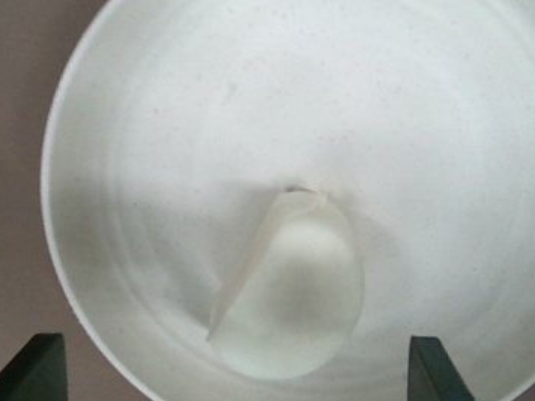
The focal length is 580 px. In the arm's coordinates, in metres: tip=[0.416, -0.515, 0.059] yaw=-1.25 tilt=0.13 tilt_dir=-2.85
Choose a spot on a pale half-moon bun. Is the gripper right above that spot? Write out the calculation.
Pale half-moon bun: pixel (293, 293)
Going straight down, the gripper lands at: (245, 291)
Gap right in the picture: about 0.018 m
Gap up in the picture: about 0.000 m
Picture right, in the arm's axes = (cos(yaw), sin(yaw)) = (cos(-1.25), sin(-1.25)) = (0.315, -0.949)
Picture up, in the arm's axes = (-sin(yaw), cos(yaw)) = (0.949, 0.315)
Move = gap right * picture right + gap up * picture up = 0.018 * (0.315, -0.949) + 0.000 * (0.949, 0.315) = (0.006, -0.017) m
New position = tip + move = (0.416, -0.515) + (0.006, -0.017) = (0.422, -0.532) m
Distance to move = sqrt(0.006^2 + (-0.017)^2) = 0.018 m
Lined up (within 0.02 m)? 0.018 < 0.02, so yes
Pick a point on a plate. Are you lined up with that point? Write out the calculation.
Plate: pixel (436, 84)
Going straight down, the gripper lands at: (245, 291)
Gap right in the picture: about 0.070 m
Gap up in the picture: about 0.074 m
Picture right, in the arm's axes = (cos(yaw), sin(yaw)) = (cos(-1.25), sin(-1.25)) = (0.315, -0.949)
Picture up, in the arm's axes = (-sin(yaw), cos(yaw)) = (0.949, 0.315)
Move = gap right * picture right + gap up * picture up = 0.070 * (0.315, -0.949) + 0.074 * (0.949, 0.315) = (0.092, -0.043) m
New position = tip + move = (0.416, -0.515) + (0.092, -0.043) = (0.508, -0.558) m
Distance to move = sqrt(0.092^2 + (-0.043)^2) = 0.102 m
Lined up (within 0.02 m)? 0.102 >= 0.02, so no
